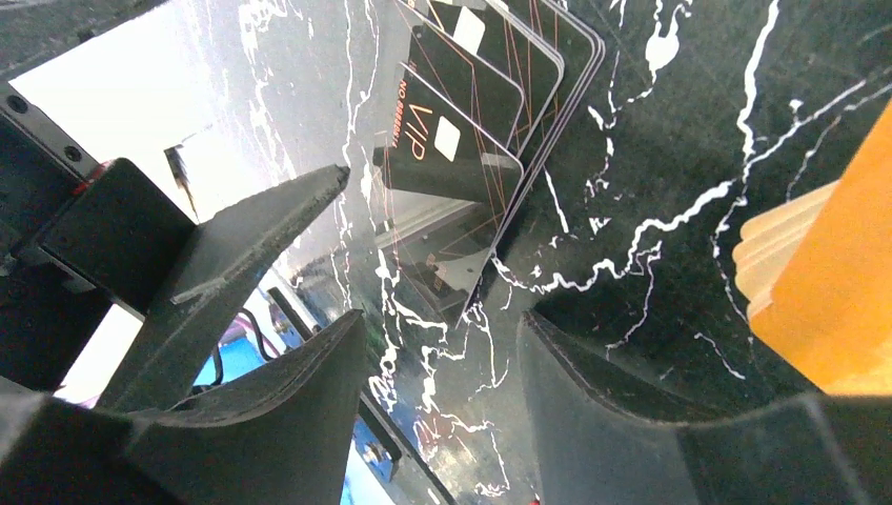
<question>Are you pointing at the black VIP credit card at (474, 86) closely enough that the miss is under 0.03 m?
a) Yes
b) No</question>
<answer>b) No</answer>
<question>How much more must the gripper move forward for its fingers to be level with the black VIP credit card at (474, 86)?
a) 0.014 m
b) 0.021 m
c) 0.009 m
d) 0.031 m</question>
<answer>d) 0.031 m</answer>
